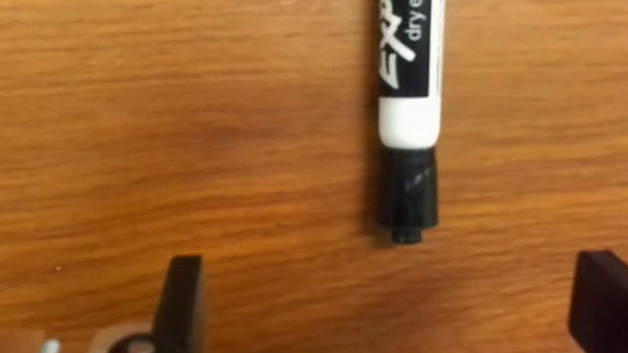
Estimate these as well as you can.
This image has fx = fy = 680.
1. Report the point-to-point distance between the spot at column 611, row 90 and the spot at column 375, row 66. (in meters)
0.08
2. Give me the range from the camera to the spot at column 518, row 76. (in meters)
0.22
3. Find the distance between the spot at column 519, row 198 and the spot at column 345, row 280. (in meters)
0.06
